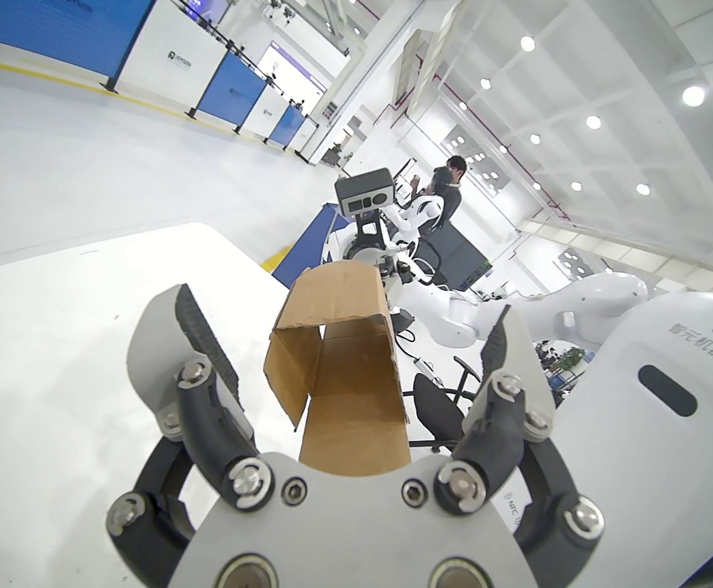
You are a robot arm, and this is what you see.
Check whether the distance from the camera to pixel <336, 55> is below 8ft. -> Nope
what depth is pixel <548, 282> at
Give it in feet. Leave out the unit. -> 21.5
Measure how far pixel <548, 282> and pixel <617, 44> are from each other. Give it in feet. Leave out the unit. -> 14.7
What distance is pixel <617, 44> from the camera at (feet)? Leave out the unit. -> 11.9
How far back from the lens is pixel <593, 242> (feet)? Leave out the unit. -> 20.3
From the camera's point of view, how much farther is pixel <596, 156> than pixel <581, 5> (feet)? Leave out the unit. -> 5.6
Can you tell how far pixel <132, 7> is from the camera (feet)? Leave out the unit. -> 7.1
